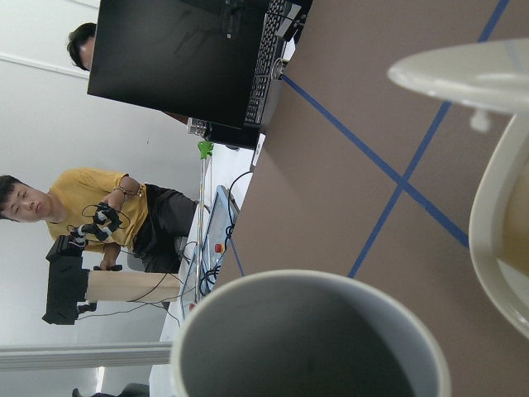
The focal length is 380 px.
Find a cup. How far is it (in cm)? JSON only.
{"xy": [278, 332], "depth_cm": 15.8}
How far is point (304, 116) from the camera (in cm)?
65.8
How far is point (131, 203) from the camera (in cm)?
204.9
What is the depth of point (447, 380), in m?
0.119
